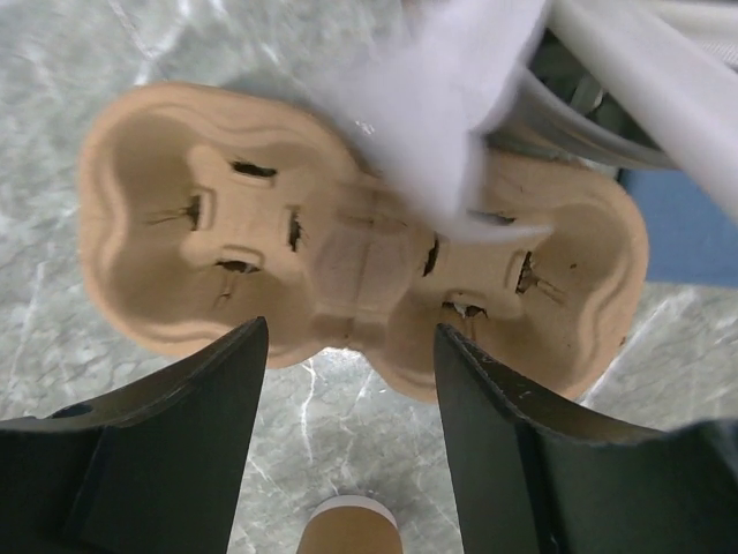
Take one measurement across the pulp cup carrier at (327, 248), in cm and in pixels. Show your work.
Actual size ~ 21.4 cm
Edges: (78, 199), (634, 310)
Size in pixels = sqrt((634 - 78)**2 + (310 - 199)**2) = 567 px
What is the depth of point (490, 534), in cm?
8.5
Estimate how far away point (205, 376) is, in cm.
9.7
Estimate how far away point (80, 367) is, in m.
0.276
